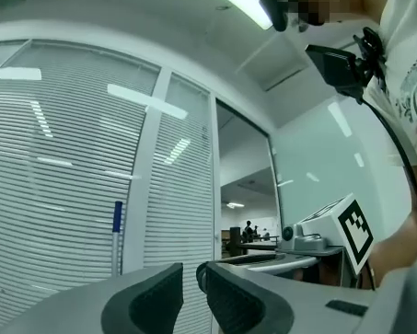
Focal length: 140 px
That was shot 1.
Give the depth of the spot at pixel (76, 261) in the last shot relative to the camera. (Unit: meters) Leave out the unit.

0.311

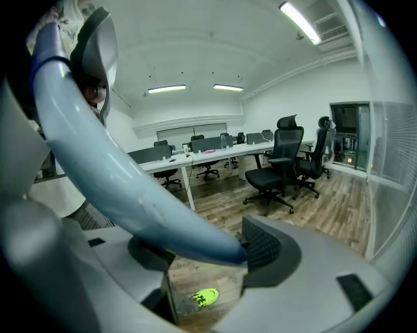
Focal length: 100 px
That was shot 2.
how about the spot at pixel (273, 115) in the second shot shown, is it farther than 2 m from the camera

yes

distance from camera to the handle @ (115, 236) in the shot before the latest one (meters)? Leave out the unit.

0.406

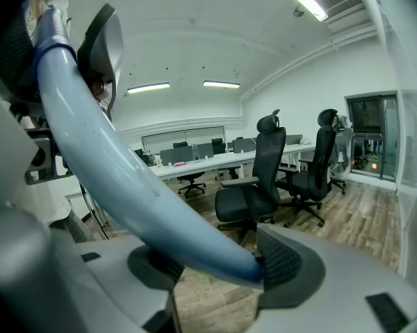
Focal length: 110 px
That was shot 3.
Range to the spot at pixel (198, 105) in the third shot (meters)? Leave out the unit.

4.274

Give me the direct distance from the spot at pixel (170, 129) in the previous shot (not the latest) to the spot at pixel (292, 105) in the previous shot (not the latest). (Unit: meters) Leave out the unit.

5.047

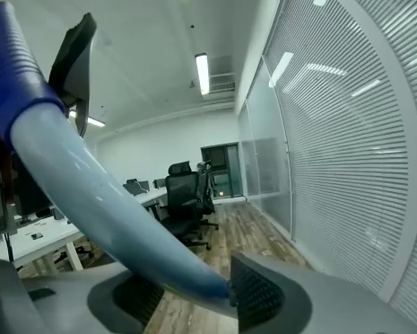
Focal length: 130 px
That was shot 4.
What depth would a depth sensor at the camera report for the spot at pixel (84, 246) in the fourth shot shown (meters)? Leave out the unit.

1.633

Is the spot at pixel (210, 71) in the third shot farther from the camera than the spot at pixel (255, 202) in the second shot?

yes

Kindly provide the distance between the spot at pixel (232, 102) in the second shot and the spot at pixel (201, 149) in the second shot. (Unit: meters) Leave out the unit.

4.118

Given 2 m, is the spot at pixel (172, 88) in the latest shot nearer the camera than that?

no

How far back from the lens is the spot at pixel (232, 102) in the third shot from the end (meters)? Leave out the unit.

4.358

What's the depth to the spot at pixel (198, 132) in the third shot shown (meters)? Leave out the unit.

4.886

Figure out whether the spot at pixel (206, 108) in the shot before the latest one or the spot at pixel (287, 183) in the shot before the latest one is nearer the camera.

spot at pixel (287, 183) in the shot before the latest one

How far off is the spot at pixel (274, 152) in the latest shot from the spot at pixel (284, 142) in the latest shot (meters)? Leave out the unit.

0.324

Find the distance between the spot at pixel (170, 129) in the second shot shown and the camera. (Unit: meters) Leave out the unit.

4.333

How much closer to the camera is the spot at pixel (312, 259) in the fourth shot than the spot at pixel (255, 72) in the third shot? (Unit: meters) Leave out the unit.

2.075

